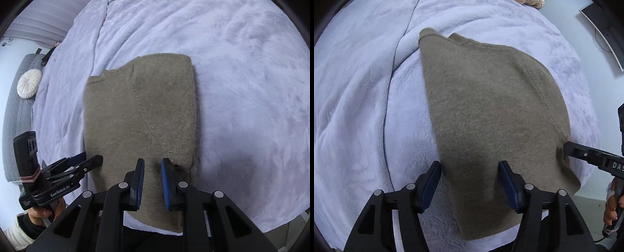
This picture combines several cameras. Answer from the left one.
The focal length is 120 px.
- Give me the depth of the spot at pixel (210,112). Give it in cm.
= 14.9
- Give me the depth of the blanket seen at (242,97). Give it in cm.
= 12.7
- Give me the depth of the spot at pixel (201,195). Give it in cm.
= 6.7
